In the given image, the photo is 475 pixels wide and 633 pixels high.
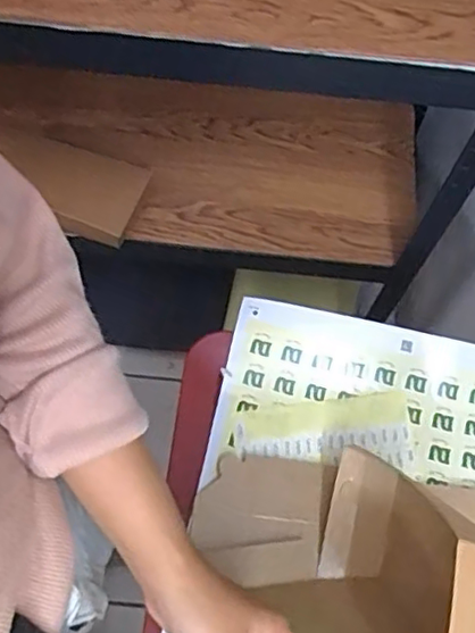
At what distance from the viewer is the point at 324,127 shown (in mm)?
971

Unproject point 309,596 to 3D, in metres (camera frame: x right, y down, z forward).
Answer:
(0.057, 0.222, 0.541)

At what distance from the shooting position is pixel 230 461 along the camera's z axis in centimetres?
60.3

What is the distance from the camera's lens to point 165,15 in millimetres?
553

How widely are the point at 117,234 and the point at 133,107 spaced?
24.1 centimetres

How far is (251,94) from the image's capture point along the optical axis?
38.20 inches

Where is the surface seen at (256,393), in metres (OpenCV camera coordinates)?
(0.018, 0.073, 0.637)

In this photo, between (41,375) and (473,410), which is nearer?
(41,375)

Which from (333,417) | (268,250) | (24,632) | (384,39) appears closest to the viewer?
(24,632)

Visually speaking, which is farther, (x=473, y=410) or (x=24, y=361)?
(x=473, y=410)

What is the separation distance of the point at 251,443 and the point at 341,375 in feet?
0.354

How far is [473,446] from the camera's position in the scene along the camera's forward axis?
2.068 ft

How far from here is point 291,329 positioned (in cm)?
64.1

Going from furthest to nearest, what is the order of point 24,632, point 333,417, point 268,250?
point 268,250 → point 333,417 → point 24,632

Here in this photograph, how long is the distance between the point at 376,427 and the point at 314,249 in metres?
0.328

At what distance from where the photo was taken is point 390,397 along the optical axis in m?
0.635

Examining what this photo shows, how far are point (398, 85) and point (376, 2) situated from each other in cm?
7.4

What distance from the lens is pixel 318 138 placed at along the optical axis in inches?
38.00

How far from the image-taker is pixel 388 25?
1.848 feet

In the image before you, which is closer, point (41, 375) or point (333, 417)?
point (41, 375)

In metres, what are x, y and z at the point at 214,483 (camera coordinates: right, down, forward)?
(-0.020, 0.145, 0.587)

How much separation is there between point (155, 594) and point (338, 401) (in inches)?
12.00

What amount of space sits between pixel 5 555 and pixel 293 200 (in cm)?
68.6
